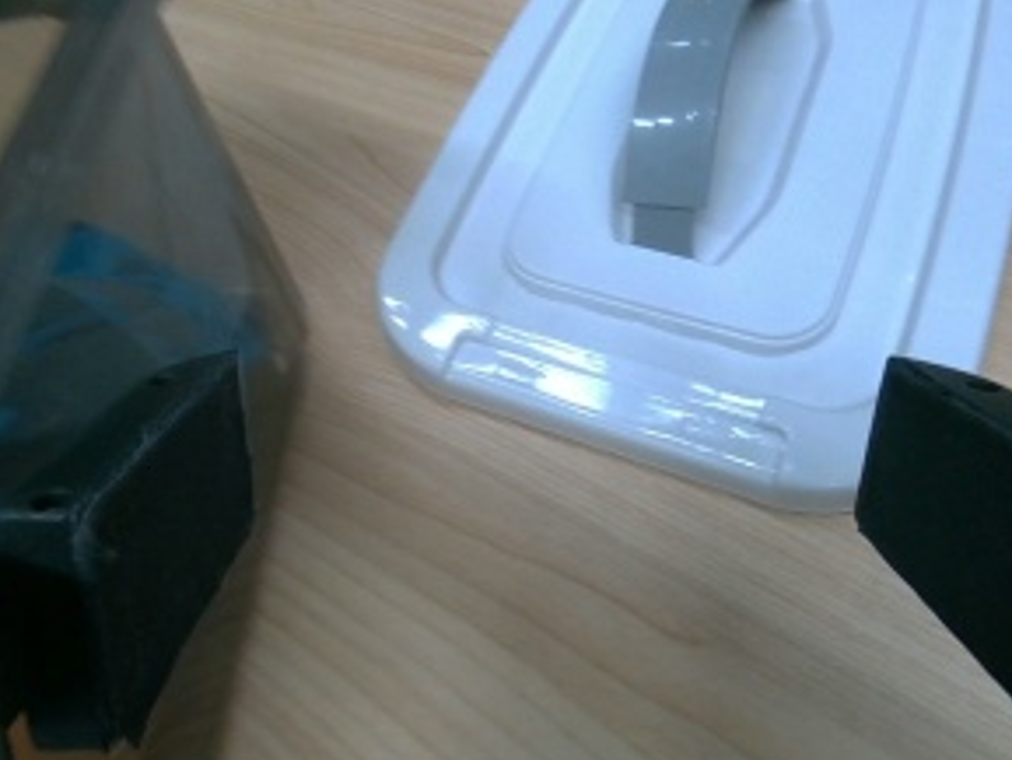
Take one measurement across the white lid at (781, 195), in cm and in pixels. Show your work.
Actual size ≈ 17.0 cm
Edges: (458, 125), (1005, 244)
Size in the image = √((1005 - 458)² + (244 - 125)²) = 560 px
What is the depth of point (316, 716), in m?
0.190
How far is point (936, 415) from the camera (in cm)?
8.5
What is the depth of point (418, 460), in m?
0.219
